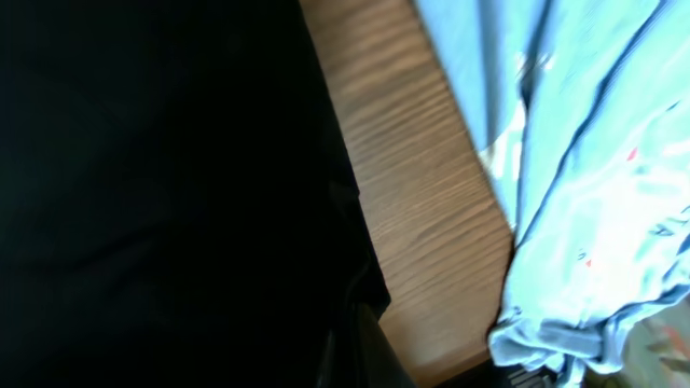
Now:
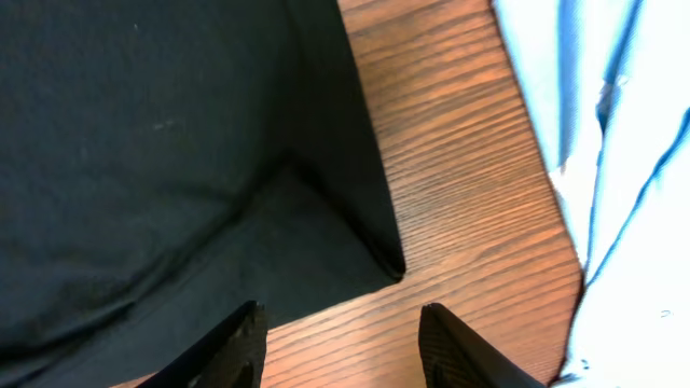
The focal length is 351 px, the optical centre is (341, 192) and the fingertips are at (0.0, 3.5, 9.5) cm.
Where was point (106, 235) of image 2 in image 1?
out of view
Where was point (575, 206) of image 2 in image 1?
[502, 180]
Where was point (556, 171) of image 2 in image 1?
[485, 151]
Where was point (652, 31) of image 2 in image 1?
[570, 4]
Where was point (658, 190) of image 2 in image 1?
[576, 159]
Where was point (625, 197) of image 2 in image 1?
[548, 166]
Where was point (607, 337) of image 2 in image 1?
[536, 285]
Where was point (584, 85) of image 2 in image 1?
[507, 64]
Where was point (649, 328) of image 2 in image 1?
[570, 269]
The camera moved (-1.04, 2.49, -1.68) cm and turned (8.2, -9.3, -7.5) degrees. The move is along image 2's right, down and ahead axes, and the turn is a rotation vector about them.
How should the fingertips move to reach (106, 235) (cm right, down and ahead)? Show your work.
Match in image 1: out of view, so can't triangulate
Depth ≈ 18.1 cm
Right of the camera ≈ -12.3 cm
Down from the camera ≈ 2.2 cm
From the fingertips = (right, down, depth) - fingertips = (-12.3, 2.2, 18.1) - (0.0, 3.5, 9.5) = (-12.3, -1.3, 8.6) cm
If I closed now, would that point be between the fingertips? no
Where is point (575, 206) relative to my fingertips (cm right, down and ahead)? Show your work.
Match in image 1: (502, 180)
Lens distortion: small
Corrected for the turn = (502, 180) rotated by (-8.2, 9.3, 7.5) degrees = (576, 259)
Shift in y = 259 - 206 = 53 px
Pixels from centre = 259 - 192 = 67 px
Depth = (focal length · move down - pixels from centre · move ahead) / shift = (351 · 2.49 - 67 · (-1.68)) / 53 = (873.99 - (-112.56)) / 53 = 986.55 / 53 = 18.6 cm
Right of the camera = (x - centre x) · depth / focal length = (575 - 341) · 18.6 / 351 = 12.4 cm
Down from the camera = (y - centre y) · depth / focal length = (206 - 192) · 18.6 / 351 = 0.7 cm
From the fingertips = (right, down, depth) - fingertips = (12.4, 0.7, 18.6) - (0.0, 3.5, 9.5) = (12.4, -2.8, 9.1) cm
If I closed now, would that point be between the fingertips? no
